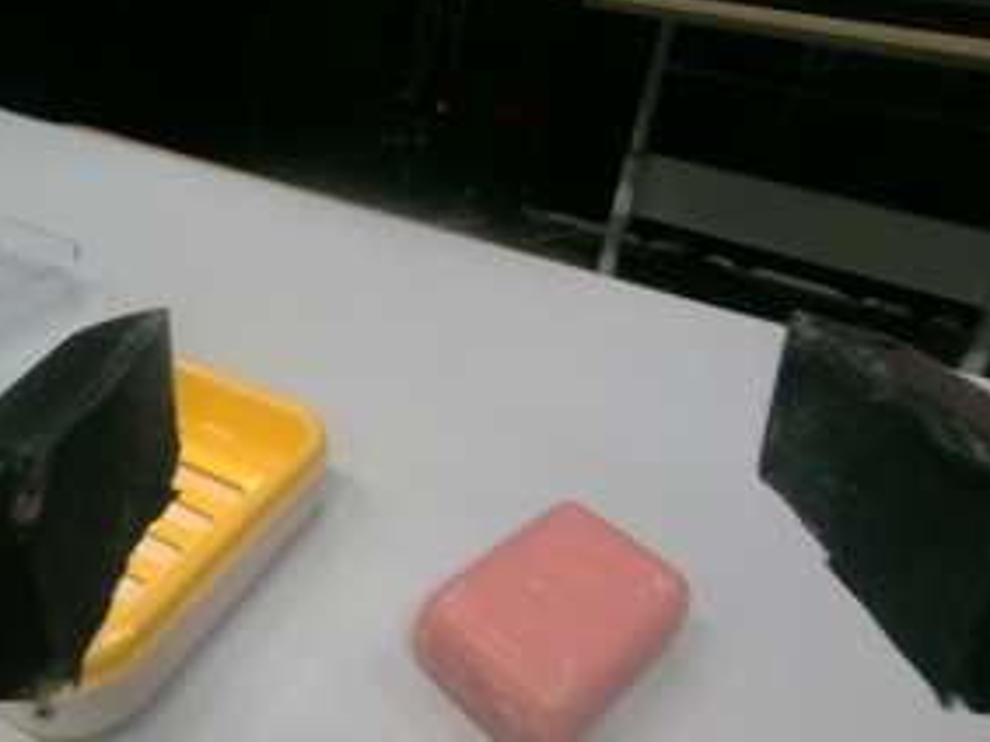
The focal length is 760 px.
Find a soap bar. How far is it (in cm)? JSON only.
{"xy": [550, 617], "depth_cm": 21.7}
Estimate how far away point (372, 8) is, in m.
2.112
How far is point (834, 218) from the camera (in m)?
1.647
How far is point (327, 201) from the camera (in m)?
0.572
